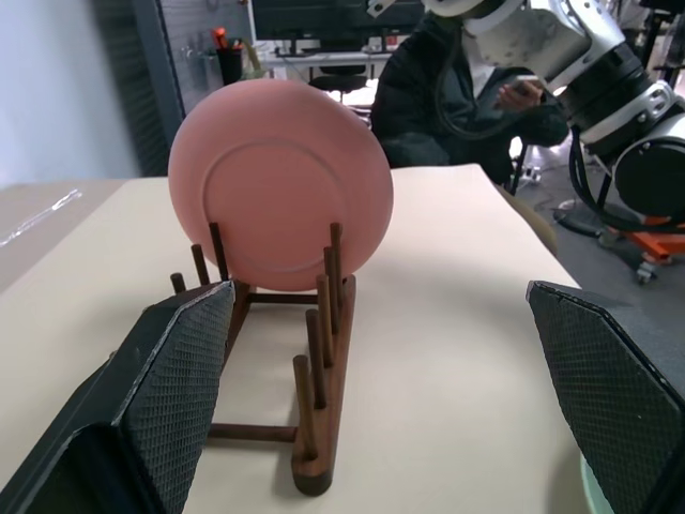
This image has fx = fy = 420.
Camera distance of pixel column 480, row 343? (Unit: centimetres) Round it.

35 cm

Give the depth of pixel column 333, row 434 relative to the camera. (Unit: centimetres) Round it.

26 cm

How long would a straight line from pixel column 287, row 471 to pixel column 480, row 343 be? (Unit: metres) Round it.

0.18 m

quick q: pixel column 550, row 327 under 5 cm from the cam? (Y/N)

N

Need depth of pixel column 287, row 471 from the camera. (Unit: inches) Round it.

10 in

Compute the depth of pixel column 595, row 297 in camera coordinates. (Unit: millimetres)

82 mm

